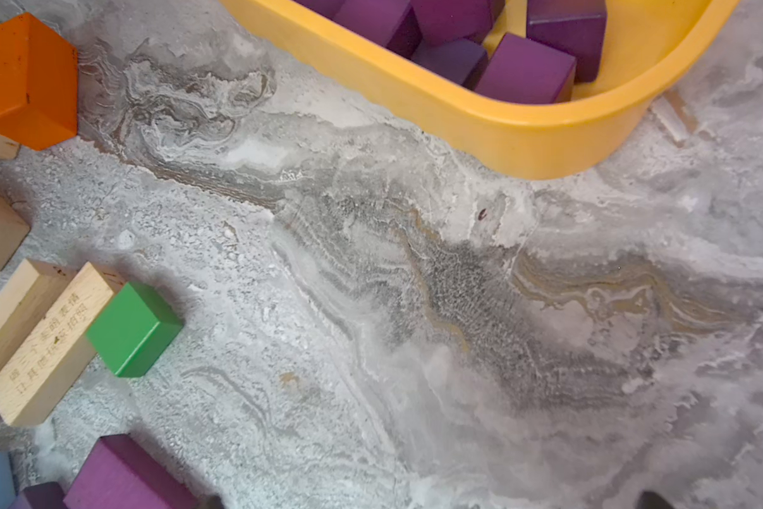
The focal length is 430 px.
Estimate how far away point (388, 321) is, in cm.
18.2
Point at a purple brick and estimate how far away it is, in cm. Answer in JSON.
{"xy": [378, 11], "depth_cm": 17.8}
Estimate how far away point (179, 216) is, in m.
0.219
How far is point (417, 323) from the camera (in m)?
0.179
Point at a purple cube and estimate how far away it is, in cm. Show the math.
Pixel: (567, 3)
Edge pixels: (527, 13), (606, 13)
Size in the image = 606 − 527 = 79 px
Actual size ≈ 2.9 cm
Distance from the camera = focal length × actual size ÷ size in the image = 430 × 2.9 ÷ 79 = 15.8 cm
